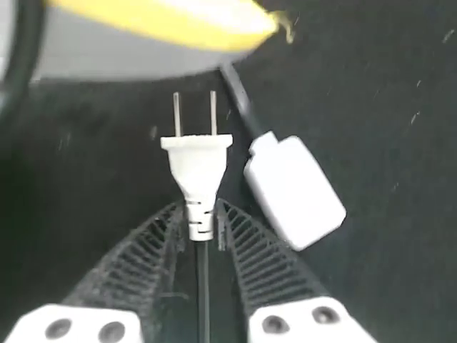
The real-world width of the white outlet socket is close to 1.4 inches.
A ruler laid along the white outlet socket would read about 2.3 inches.
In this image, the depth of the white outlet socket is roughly 6.0 inches.
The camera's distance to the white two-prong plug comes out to 4.4 inches.
